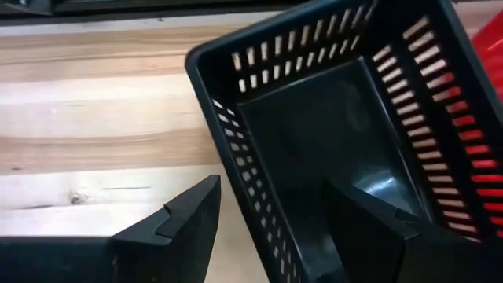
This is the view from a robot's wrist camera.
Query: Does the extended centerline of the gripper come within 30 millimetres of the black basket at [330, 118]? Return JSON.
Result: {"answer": false}
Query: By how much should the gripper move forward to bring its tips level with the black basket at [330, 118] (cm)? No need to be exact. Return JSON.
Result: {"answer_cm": 6}
